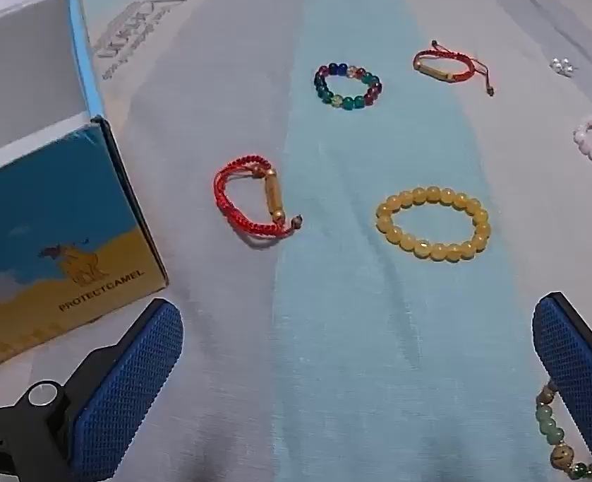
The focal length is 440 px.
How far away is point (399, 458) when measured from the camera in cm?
18.4

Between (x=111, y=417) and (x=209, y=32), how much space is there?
479mm

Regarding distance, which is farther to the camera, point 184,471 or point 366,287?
point 366,287

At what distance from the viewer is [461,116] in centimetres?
33.0

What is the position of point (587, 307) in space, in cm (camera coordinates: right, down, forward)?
(17.2, 4.6, 21.7)

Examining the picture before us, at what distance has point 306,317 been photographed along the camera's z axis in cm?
23.2

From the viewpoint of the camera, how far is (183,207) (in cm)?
28.4

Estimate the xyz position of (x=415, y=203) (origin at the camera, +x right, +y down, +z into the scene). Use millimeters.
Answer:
(78, -24, 275)

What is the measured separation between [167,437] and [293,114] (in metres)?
0.26

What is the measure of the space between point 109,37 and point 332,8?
11.77 inches

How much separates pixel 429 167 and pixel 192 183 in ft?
0.55

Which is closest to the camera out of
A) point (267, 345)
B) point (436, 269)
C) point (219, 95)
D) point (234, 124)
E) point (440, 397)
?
point (440, 397)

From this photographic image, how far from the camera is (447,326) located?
0.22 m

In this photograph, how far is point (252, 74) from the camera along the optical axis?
1.278 ft

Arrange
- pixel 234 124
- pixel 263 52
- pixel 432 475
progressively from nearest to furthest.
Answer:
pixel 432 475 → pixel 234 124 → pixel 263 52

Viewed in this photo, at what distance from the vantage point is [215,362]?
0.714 ft

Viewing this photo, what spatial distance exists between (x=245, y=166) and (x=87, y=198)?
134 millimetres

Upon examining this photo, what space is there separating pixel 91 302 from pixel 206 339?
6.9 centimetres

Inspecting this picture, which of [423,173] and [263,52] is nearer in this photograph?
[423,173]

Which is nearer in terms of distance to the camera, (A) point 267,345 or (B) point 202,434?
(B) point 202,434

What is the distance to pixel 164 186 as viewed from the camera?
11.64 inches

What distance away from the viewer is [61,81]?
0.33 meters

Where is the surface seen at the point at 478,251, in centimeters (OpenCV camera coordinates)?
(11.1, 0.9, 25.0)
